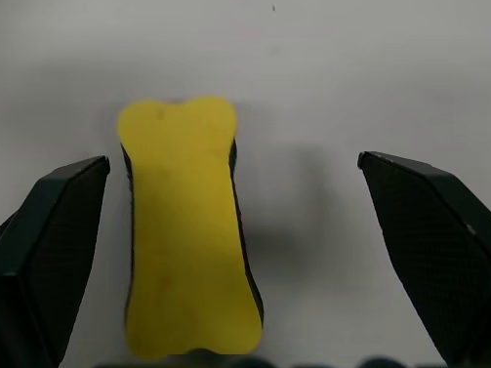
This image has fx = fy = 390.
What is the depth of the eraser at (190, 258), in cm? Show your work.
Actual span ≈ 6.8 cm
Opposite edges: (182, 102), (195, 349)
Apparent span = √((195 − 182)² + (349 − 102)²) = 247 px
Depth = focal length × actual span / apparent span = 390 × 6.8 / 247 = 10.7 cm
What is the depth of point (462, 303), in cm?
6.5
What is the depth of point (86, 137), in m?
0.13
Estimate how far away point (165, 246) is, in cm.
10.0
